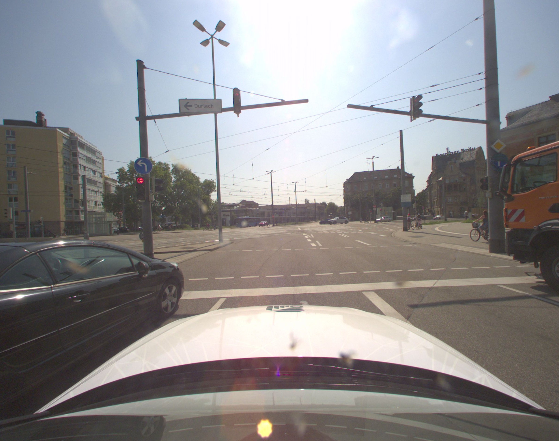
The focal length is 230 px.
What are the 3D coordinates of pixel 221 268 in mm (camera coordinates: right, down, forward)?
(-1937, 1570, 7591)

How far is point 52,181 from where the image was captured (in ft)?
159

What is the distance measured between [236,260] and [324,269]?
3743 mm

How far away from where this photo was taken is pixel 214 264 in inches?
324

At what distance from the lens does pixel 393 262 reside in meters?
7.81

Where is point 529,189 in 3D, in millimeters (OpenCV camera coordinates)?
(5497, -677, 4916)

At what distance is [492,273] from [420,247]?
19.3 ft

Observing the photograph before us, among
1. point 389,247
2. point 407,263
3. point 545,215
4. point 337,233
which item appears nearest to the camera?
point 545,215

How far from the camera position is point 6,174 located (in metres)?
46.4

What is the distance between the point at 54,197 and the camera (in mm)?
48490

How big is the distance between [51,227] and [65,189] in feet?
30.0

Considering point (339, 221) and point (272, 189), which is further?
point (272, 189)

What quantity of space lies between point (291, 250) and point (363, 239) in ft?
24.0

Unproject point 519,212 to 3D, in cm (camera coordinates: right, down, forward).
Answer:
(546, -18, 509)

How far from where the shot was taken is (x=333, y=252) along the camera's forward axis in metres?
10.8

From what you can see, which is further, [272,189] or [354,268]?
[272,189]

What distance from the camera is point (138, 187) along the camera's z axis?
192ft

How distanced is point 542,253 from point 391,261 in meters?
3.77

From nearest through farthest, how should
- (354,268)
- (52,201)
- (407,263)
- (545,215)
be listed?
(545,215) < (354,268) < (407,263) < (52,201)

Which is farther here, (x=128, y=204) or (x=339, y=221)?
(x=128, y=204)

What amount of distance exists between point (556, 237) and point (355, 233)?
18.0 metres

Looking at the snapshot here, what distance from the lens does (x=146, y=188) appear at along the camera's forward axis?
5789 centimetres

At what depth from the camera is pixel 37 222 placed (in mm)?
47746
